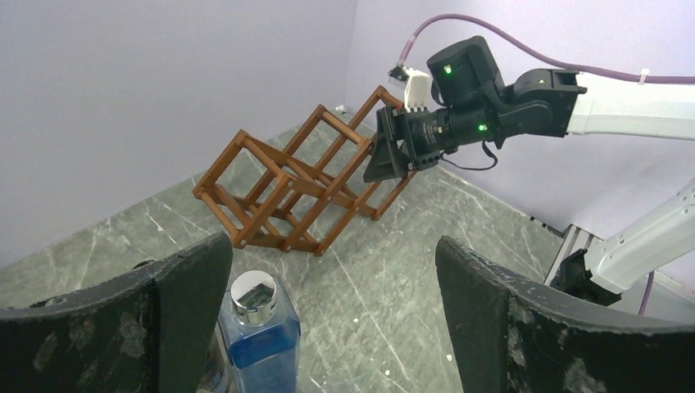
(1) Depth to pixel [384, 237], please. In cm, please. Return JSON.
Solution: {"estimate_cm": 72.9}
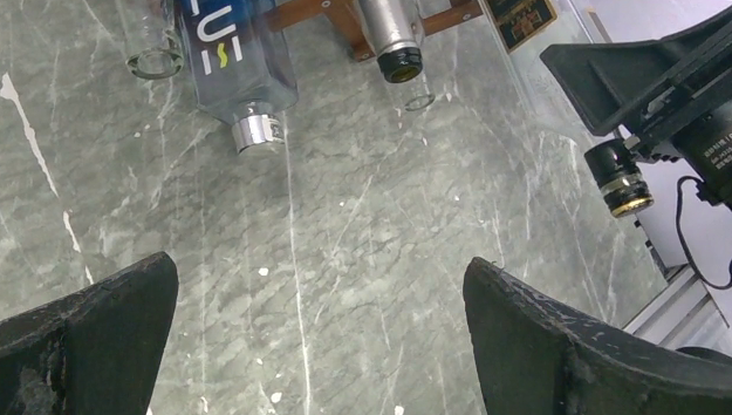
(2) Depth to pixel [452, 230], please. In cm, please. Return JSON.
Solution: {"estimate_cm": 50.9}
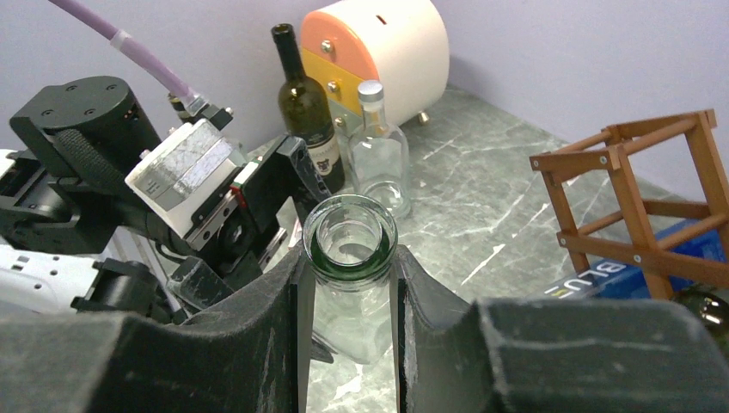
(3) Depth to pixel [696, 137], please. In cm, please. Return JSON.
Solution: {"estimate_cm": 38.3}
